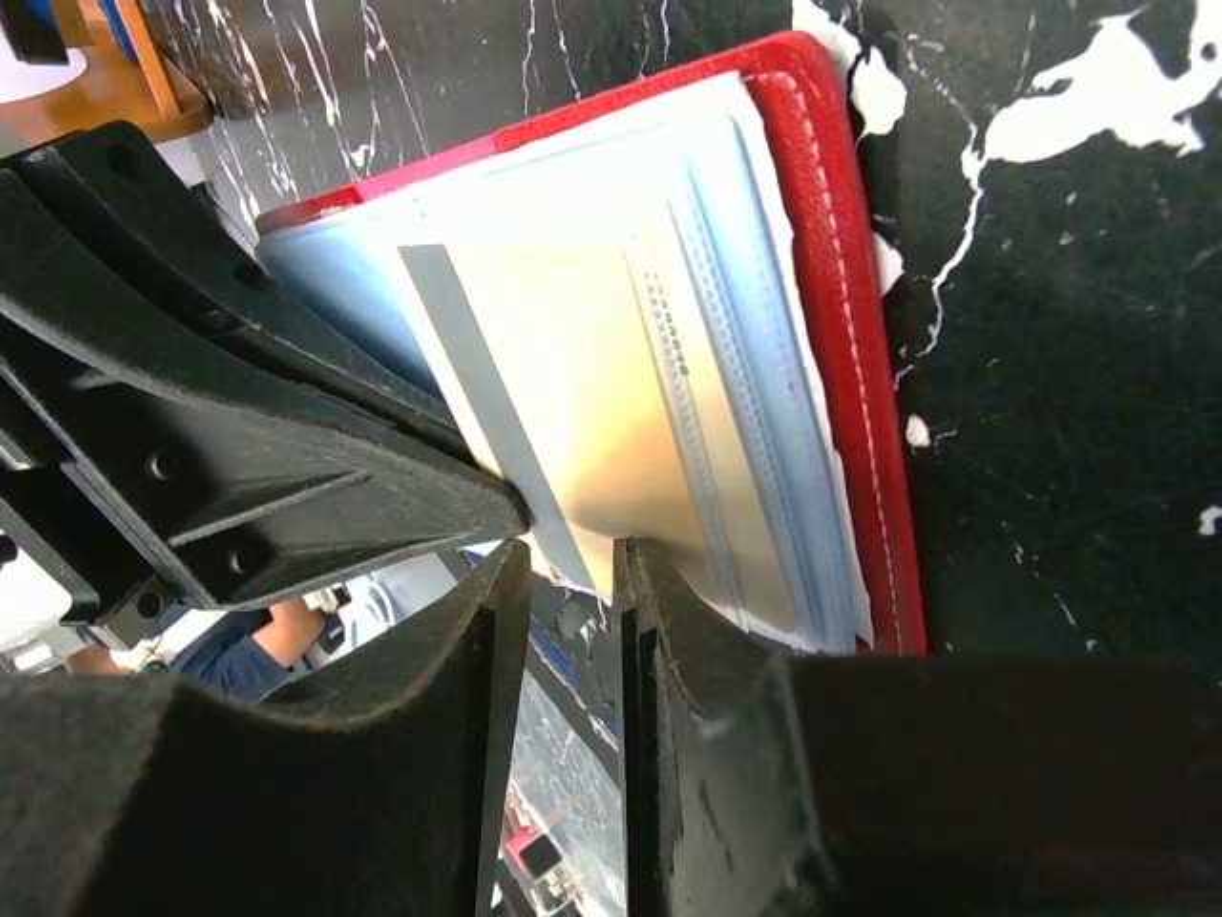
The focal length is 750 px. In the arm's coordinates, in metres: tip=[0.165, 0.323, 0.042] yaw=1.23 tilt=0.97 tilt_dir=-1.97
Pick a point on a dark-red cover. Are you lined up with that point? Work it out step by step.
Dark-red cover: at (787, 71)
Spot straight below the gripper: (602, 533)
Gap right in the image ≈ 0.015 m
Gap up in the image ≈ 0.090 m
Image right, in the arm's axes = (cos(yaw), sin(yaw)) = (cos(1.23), sin(1.23)) = (0.334, 0.942)
Image up, in the arm's axes = (-sin(yaw), cos(yaw)) = (-0.942, 0.334)
Move = gap right · image right + gap up · image up = 0.015 · (0.334, 0.942) + 0.090 · (-0.942, 0.334) = (-0.080, 0.044) m
Target = tip + move = (0.165, 0.323) + (-0.080, 0.044) = (0.085, 0.367) m
Length of the move = √((-0.080)² + 0.044²) = 0.091 m
Lined up (within 0.02 m)? 0.091 ≥ 0.02, so no
